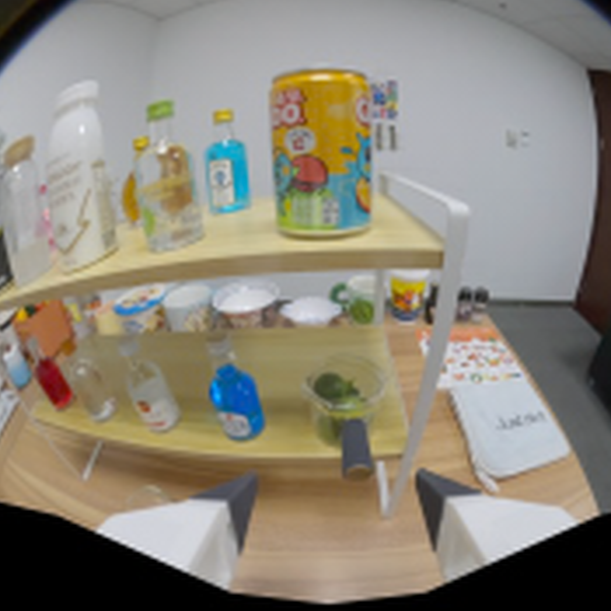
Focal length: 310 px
Q1. What's the range from the camera to point x=378, y=89 in m? Answer in JSON.
A1. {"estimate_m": 1.50}

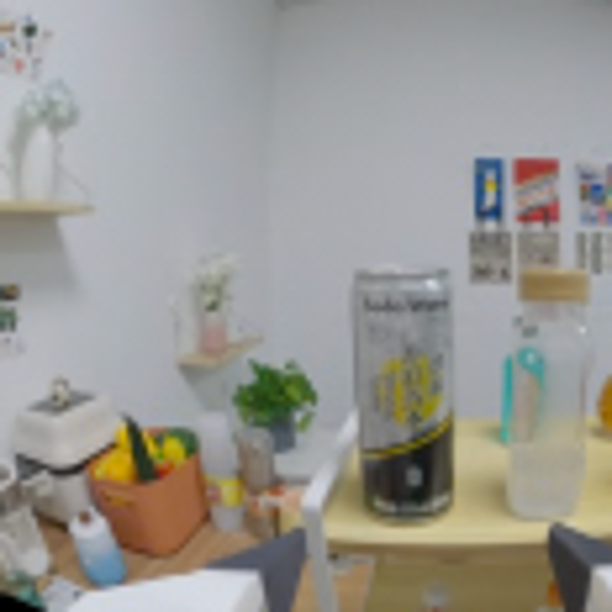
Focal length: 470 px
Q2. What's the range from the camera to point x=229, y=166 in m? Answer in JSON.
A2. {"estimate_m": 1.78}

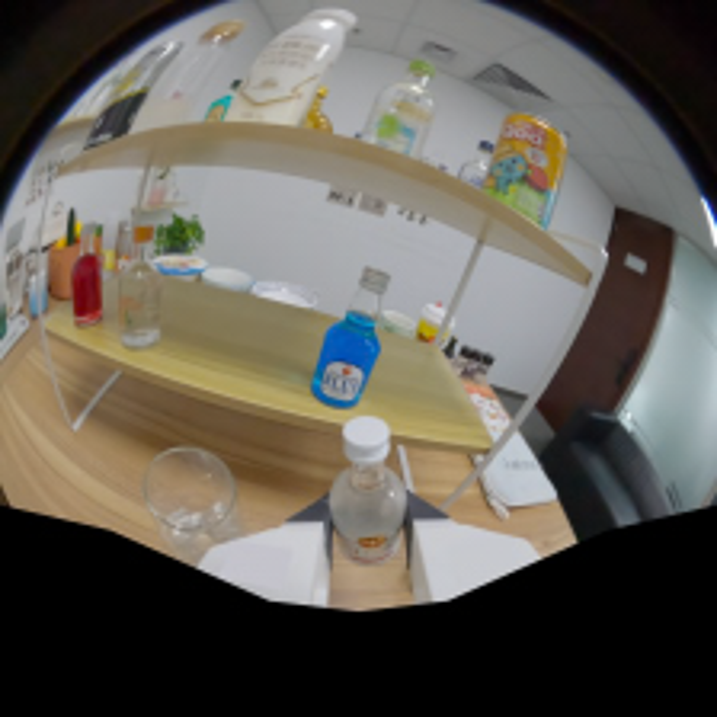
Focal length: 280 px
Q3. What's the range from the camera to point x=523, y=273 in m? Answer in JSON.
A3. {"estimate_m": 1.99}

